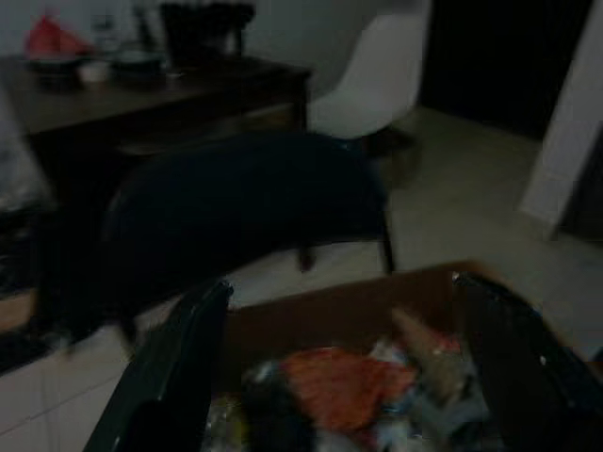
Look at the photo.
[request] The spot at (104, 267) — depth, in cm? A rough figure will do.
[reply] 52 centimetres
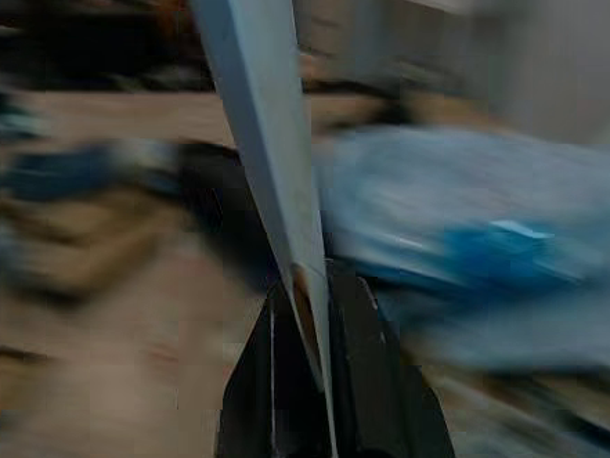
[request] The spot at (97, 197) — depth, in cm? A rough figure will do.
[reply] 42 centimetres
